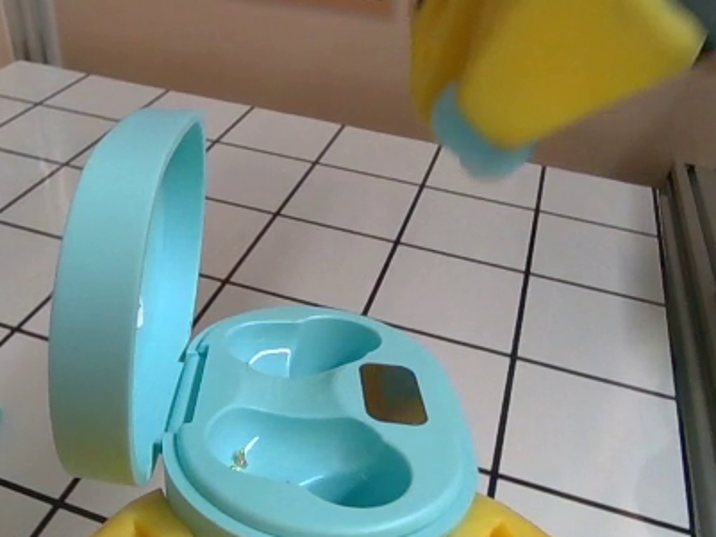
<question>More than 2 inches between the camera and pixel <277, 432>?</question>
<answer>Yep</answer>
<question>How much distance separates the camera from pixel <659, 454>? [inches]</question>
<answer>15.9 inches</answer>
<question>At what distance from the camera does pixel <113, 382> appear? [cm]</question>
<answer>8.0 centimetres</answer>
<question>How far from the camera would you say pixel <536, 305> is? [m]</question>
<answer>0.507 metres</answer>
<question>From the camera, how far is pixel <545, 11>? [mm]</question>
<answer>122 millimetres</answer>
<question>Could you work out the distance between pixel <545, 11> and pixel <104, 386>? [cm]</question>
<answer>9.3 centimetres</answer>
